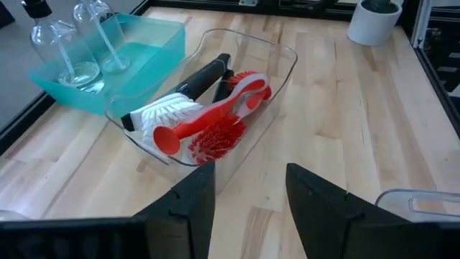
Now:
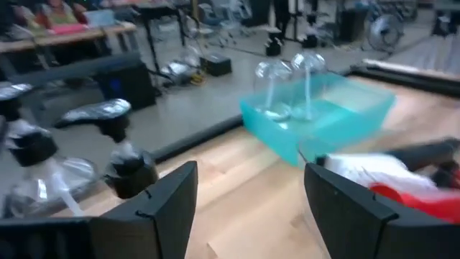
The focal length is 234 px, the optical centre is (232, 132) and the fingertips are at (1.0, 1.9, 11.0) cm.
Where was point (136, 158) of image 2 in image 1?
out of view
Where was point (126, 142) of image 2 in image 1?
out of view
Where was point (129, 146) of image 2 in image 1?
out of view
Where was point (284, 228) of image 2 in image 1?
[133, 176]
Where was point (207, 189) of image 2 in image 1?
[45, 184]
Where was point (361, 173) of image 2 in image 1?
[155, 118]
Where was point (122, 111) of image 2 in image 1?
out of view
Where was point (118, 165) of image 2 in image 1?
out of view
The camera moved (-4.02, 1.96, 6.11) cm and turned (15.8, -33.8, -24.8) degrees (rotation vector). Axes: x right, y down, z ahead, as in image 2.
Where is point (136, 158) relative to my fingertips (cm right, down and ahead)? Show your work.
Same point in image 1: out of view, so can't triangulate
Depth by eye ≈ 16.0 cm
Right of the camera = (x − centre x) × depth ÷ focal length = (136 − 232) × 16.0 ÷ 234 = -6.6 cm
Down from the camera = (y − centre y) × depth ÷ focal length = (158 − 132) × 16.0 ÷ 234 = 1.8 cm
From the fingertips = (right, down, depth) − fingertips = (-6.6, 1.8, 16.0) − (1.0, 1.9, 11.0) = (-7.6, -0.1, 5.0) cm
Between the fingers? no
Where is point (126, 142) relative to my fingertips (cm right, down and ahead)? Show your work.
Same point in image 1: out of view, so can't triangulate
Depth by eye ≈ 15.5 cm
Right of the camera = (x − centre x) × depth ÷ focal length = (126 − 232) × 15.5 ÷ 234 = -7.0 cm
Down from the camera = (y − centre y) × depth ÷ focal length = (142 − 132) × 15.5 ÷ 234 = 0.7 cm
From the fingertips = (right, down, depth) − fingertips = (-7.0, 0.7, 15.5) − (1.0, 1.9, 11.0) = (-8.0, -1.2, 4.5) cm
Between the fingers? no
